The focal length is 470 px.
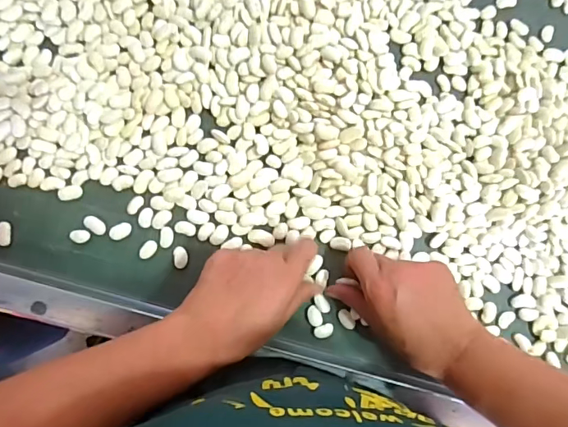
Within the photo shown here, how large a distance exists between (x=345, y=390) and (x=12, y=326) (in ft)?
1.821

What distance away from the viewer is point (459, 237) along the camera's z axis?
18.36 inches

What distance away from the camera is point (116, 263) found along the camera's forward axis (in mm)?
443

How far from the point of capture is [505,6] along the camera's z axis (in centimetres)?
49.0

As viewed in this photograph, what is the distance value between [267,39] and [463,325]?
1.045 feet

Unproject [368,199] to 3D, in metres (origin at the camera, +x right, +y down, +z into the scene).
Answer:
(0.083, -0.014, 0.457)

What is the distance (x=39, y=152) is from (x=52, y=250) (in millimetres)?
94

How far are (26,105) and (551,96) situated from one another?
1.694 ft

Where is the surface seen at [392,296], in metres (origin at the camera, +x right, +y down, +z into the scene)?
(0.091, 0.070, 0.390)

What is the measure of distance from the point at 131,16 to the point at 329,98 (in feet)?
0.693

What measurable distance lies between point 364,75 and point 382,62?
0.99 inches

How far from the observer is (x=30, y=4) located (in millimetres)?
450

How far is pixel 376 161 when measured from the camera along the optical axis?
0.460 metres

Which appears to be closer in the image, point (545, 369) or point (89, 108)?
point (545, 369)

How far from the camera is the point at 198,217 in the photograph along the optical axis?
1.486 ft

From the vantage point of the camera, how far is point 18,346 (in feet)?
2.172

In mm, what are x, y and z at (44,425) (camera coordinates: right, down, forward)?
(-147, 131, 286)

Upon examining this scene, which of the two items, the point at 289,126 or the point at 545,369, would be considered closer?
the point at 545,369

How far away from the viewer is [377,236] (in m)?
0.460

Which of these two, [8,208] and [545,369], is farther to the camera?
[8,208]

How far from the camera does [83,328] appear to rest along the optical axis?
0.436 meters
